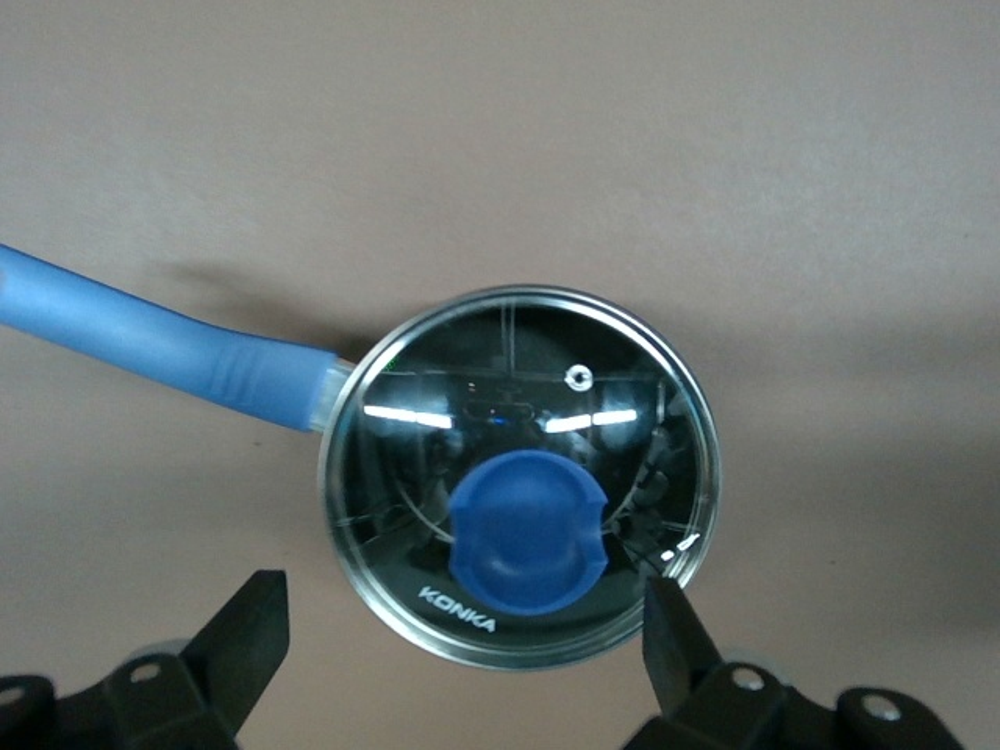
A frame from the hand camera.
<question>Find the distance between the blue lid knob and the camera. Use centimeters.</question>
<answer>22.0 cm</answer>
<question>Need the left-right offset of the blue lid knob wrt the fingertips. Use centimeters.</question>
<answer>Right 1.9 cm</answer>
